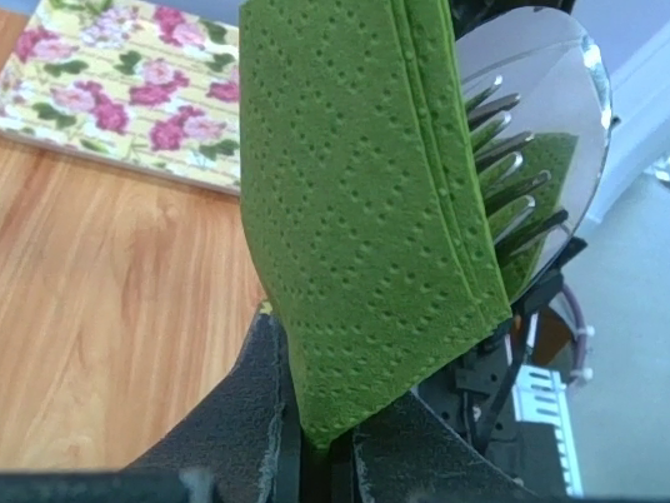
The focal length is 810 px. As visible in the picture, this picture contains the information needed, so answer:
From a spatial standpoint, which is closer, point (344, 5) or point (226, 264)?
point (344, 5)

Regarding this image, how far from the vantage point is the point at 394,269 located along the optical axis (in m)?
0.093

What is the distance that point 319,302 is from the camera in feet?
0.313

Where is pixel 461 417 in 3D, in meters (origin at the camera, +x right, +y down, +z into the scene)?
(0.088, 0.115, 0.569)

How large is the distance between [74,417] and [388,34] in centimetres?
45.2

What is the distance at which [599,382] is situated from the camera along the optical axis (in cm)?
63.9

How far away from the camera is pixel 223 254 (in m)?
0.613

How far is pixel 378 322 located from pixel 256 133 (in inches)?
1.06

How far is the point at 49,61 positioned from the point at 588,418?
1.714 ft

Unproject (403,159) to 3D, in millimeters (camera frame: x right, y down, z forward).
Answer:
(8, -10, 91)

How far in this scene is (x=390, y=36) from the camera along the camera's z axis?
91mm

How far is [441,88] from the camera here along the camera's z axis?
0.091 metres

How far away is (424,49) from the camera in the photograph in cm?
9.2

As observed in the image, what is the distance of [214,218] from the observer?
2.075 feet

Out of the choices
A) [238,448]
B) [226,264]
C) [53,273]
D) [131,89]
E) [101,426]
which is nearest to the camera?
[238,448]

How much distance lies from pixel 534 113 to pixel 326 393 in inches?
1.83

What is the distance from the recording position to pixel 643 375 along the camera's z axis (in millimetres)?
658

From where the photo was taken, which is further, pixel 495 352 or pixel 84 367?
pixel 495 352

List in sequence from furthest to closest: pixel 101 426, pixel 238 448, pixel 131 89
1. pixel 131 89
2. pixel 101 426
3. pixel 238 448

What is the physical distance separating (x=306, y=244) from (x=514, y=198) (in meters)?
0.028

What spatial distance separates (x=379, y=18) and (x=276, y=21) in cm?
1.3

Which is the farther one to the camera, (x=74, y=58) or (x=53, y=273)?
(x=74, y=58)

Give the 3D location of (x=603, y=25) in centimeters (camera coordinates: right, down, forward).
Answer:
(26.1, -22.0, 78.7)
